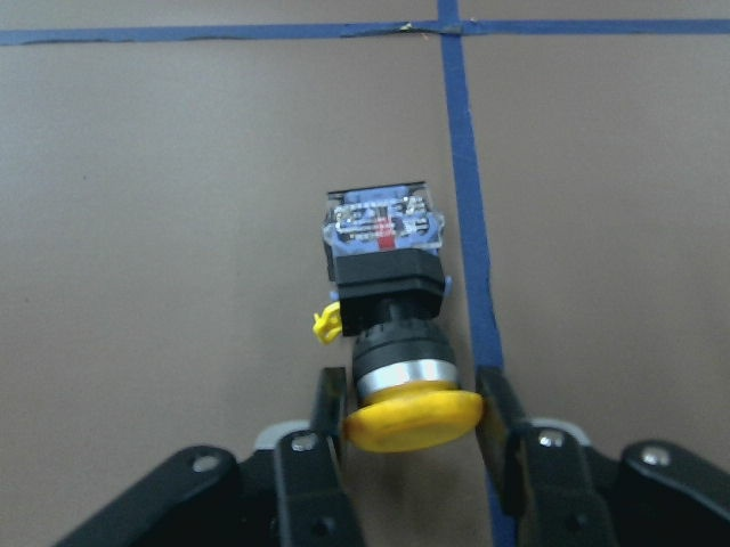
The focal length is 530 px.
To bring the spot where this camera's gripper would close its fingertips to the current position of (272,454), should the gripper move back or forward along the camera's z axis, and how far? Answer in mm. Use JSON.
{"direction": "back", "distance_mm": 49}

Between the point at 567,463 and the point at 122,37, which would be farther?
the point at 122,37

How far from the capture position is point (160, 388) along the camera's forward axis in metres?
0.17

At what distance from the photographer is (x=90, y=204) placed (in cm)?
20.3

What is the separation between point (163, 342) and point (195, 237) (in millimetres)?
41

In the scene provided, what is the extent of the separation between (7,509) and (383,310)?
12.4 centimetres

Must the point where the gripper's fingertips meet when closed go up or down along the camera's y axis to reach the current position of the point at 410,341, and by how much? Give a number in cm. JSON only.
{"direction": "up", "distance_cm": 2.0}

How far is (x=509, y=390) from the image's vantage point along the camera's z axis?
14.0 cm

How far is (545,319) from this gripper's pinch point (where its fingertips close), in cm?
5.6

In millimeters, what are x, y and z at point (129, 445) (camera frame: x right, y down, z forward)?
(-75, 53, 162)

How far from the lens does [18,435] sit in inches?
6.42

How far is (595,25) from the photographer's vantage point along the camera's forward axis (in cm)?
24.8

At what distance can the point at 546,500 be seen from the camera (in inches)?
3.35

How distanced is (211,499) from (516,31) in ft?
0.76

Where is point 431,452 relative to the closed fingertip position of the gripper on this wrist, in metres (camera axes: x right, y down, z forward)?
(0.006, 0.016, 0.002)

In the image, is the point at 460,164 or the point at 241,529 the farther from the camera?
the point at 460,164

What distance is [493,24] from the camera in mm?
248

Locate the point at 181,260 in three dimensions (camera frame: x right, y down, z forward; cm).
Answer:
(-6.9, -0.4, 19.1)

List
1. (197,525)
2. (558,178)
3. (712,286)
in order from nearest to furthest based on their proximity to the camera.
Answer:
(197,525), (712,286), (558,178)

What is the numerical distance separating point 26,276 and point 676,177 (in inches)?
9.66

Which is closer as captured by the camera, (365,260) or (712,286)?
(365,260)

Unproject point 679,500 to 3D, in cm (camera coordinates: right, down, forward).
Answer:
(5.3, 4.0, 9.2)

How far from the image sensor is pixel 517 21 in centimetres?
24.9

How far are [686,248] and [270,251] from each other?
0.494 feet

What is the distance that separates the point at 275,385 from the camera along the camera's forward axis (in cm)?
17.0

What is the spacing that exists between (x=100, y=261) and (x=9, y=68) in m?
0.12

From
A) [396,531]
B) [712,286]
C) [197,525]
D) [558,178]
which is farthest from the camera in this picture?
[558,178]
